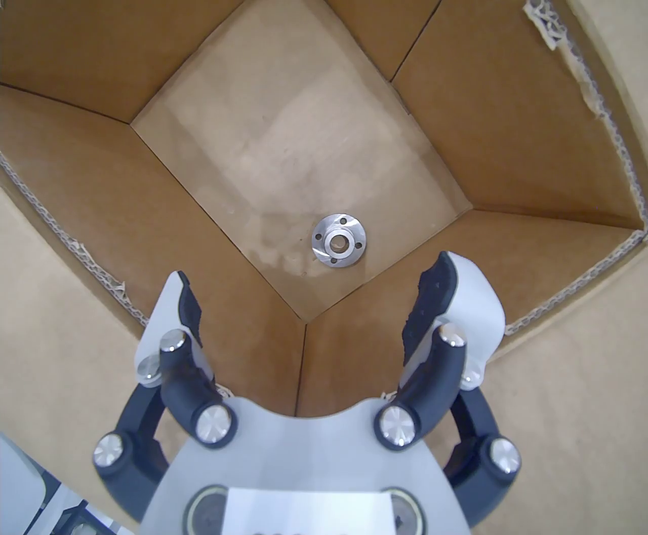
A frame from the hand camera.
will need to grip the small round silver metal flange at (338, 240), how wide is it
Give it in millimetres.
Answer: about 55 millimetres
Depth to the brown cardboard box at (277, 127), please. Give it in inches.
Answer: about 9.1 inches
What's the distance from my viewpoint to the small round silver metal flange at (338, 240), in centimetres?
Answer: about 25.0 centimetres
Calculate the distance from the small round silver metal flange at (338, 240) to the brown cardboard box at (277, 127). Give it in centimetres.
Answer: about 12.5 centimetres
